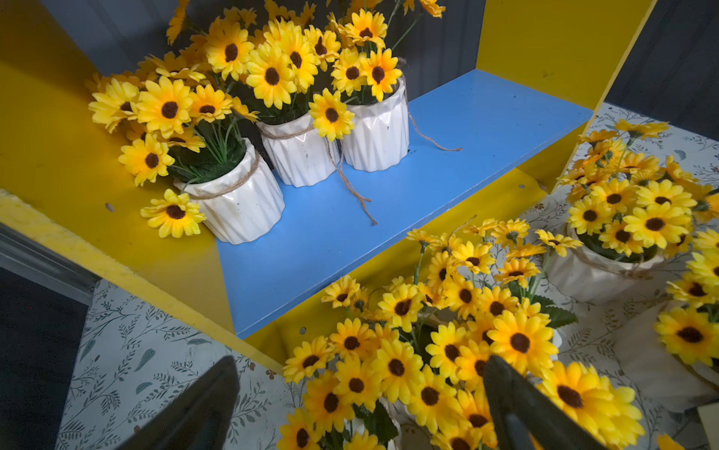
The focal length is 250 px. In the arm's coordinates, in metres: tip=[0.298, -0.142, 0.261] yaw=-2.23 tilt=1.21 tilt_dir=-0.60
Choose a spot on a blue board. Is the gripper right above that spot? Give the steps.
Blue board: pixel (485, 114)
Where the gripper would land: (389, 420)
Offset right in the picture ≈ 0.170 m
Offset up in the picture ≈ 0.327 m
Picture right, in the arm's axes = (cos(yaw), sin(yaw)) = (cos(-2.23), sin(-2.23)) = (-0.612, -0.790)
Picture up, in the arm's axes = (-sin(yaw), cos(yaw)) = (0.790, -0.612)
Move = offset right · picture right + offset up · picture up = 0.170 · (-0.612, -0.790) + 0.327 · (0.790, -0.612) = (0.154, -0.334) m
Goal = tip + move = (0.298, -0.142) + (0.154, -0.334) = (0.452, -0.476) m
Distance to move = √(0.154² + (-0.334)²) = 0.368 m
Lined up (within 0.02 m)? 0.368 ≥ 0.02, so no
